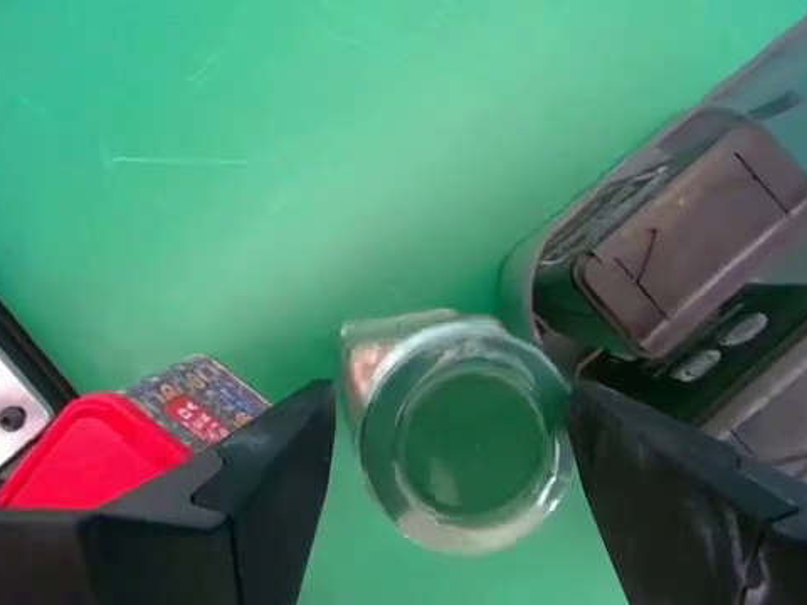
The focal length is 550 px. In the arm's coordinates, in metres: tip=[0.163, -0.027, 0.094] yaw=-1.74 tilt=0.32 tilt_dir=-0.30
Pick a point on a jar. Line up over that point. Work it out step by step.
Jar: pixel (464, 441)
Where the gripper would land: (436, 402)
Gap right in the image ~ 0.004 m
Gap up in the image ~ -0.005 m
Image right, in the arm's axes = (cos(yaw), sin(yaw)) = (cos(-1.74), sin(-1.74)) = (-0.168, -0.986)
Image up, in the arm's axes = (-sin(yaw), cos(yaw)) = (0.986, -0.168)
Move = gap right * image right + gap up * image up = 0.004 * (-0.168, -0.986) + (-0.005) * (0.986, -0.168) = (-0.006, -0.003) m
Goal = tip + move = (0.163, -0.027) + (-0.006, -0.003) = (0.157, -0.030) m
Distance to move = sqrt((-0.006)**2 + (-0.003)**2) = 0.007 m
Lined up before moving (within 0.02 m)? 0.007 < 0.02, so yes
